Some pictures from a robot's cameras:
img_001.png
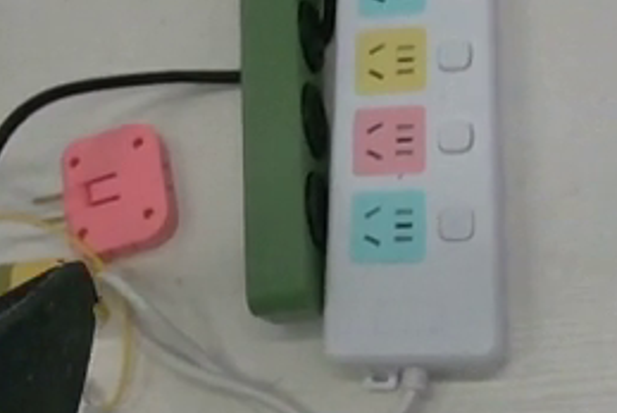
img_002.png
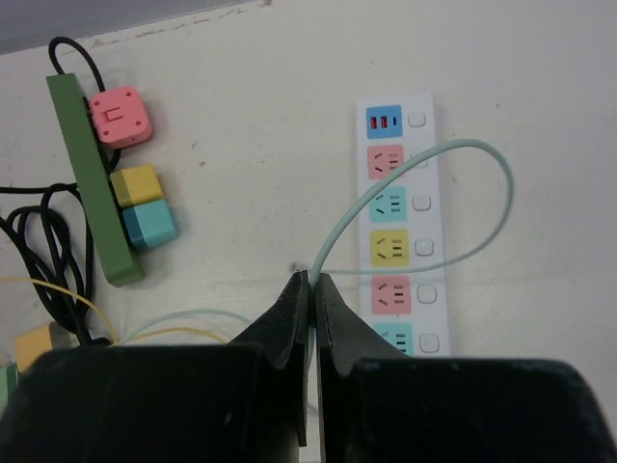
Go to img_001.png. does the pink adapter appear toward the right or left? left
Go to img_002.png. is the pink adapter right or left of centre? left
